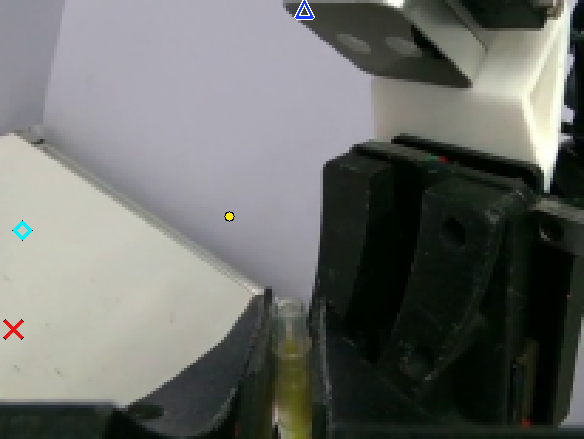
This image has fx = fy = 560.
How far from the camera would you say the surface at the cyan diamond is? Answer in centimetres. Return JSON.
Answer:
{"result_cm": 67.9}
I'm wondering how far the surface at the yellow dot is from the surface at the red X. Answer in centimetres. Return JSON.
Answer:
{"result_cm": 32.7}
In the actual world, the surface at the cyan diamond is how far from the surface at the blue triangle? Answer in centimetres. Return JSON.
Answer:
{"result_cm": 63.2}
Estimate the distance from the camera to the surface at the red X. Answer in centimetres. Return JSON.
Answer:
{"result_cm": 56.8}
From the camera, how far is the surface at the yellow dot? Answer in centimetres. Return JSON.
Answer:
{"result_cm": 80.9}
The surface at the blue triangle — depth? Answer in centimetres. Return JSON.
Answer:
{"result_cm": 14.0}
